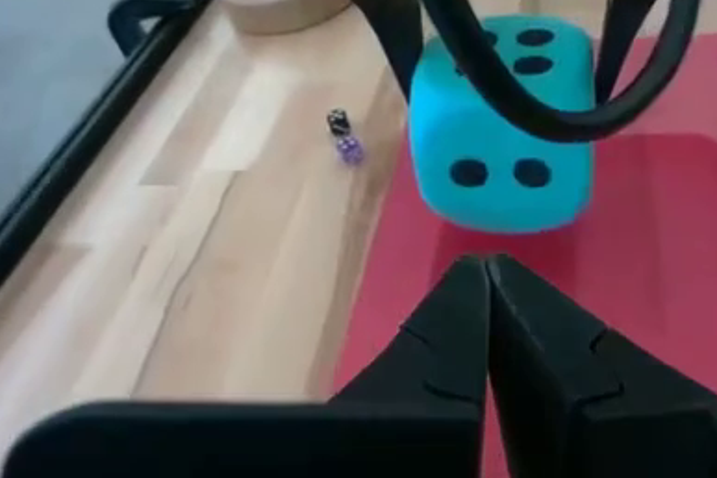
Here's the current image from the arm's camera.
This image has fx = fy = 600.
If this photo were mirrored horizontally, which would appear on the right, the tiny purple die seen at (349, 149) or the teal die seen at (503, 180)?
the tiny purple die

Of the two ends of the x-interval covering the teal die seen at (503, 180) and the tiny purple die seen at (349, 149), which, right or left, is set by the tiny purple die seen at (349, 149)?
left

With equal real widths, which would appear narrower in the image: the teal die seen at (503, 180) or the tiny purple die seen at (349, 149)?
the tiny purple die

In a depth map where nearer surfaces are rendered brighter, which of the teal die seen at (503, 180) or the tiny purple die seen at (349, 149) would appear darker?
the tiny purple die

